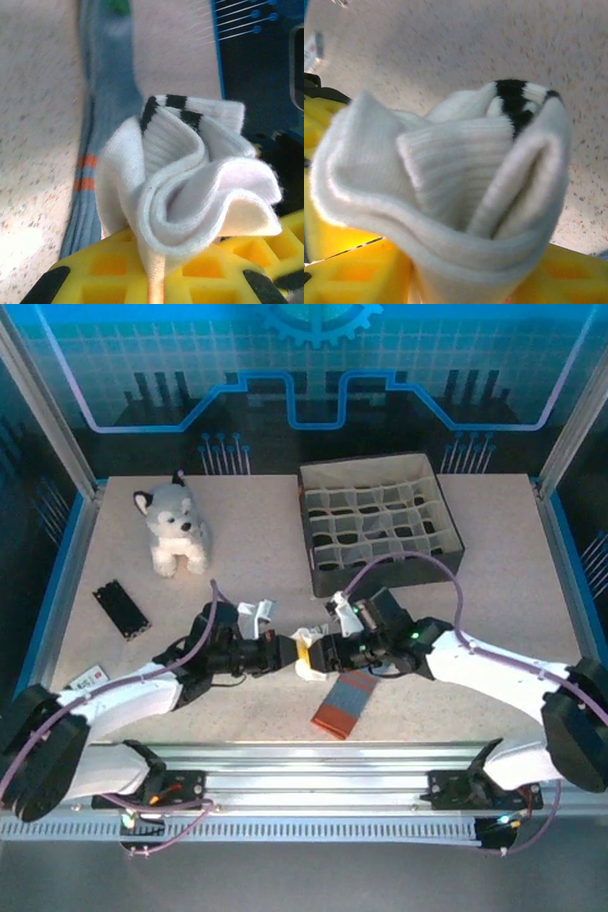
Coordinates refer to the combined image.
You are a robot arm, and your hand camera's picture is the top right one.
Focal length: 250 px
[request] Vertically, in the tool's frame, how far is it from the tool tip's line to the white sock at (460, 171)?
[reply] Up: 4.2 cm
